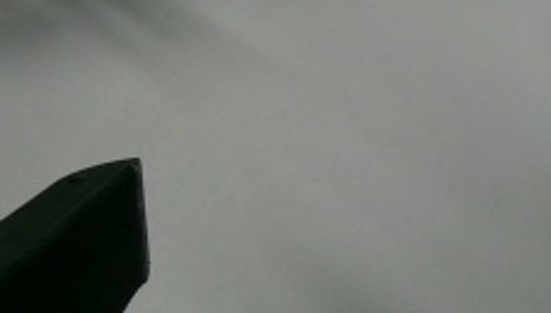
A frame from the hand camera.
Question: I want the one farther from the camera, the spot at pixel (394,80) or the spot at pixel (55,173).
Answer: The spot at pixel (55,173).

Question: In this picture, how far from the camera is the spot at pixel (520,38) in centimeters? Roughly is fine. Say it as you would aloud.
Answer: Twenty-one centimetres.

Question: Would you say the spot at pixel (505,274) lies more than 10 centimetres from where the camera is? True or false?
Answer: True.

